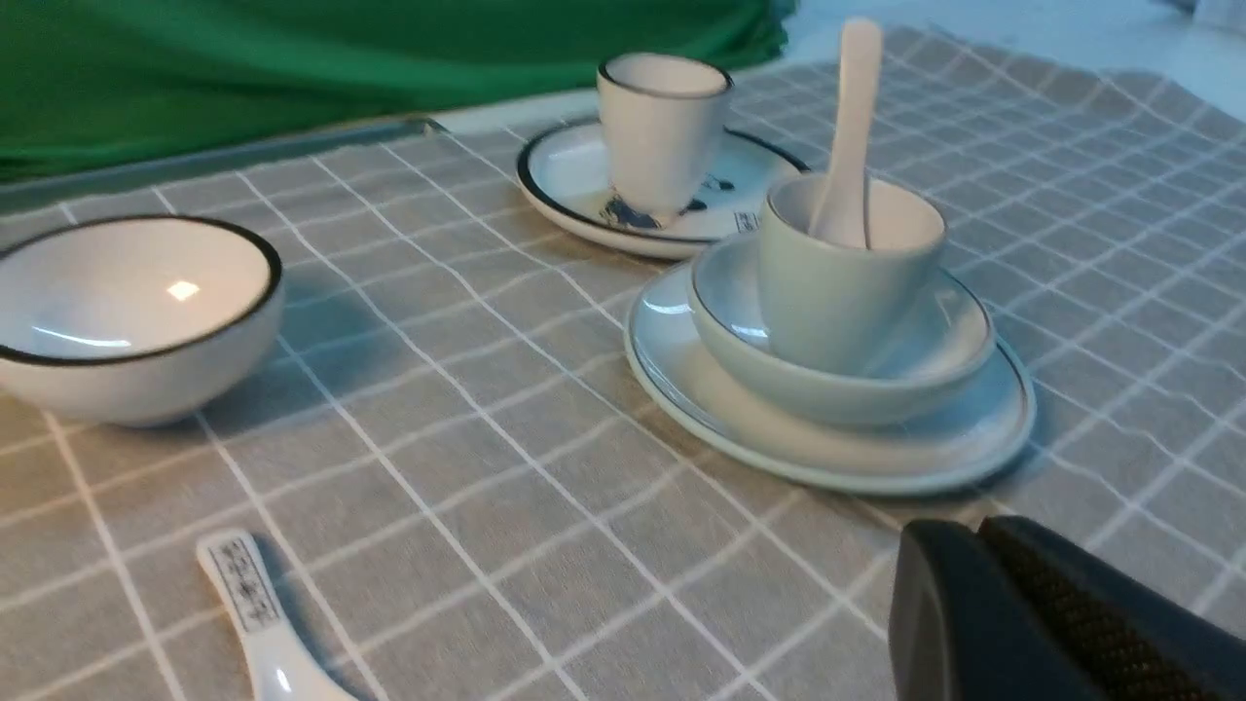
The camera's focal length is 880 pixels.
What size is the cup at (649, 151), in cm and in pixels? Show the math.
Actual size: about 9.5 cm
Edge pixels: (637, 211), (670, 56)
Size in the image = sqrt((670 - 637)^2 + (211 - 56)^2) = 158 px
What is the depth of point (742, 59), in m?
0.815
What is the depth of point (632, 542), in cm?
32.2
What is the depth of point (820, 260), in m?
0.338
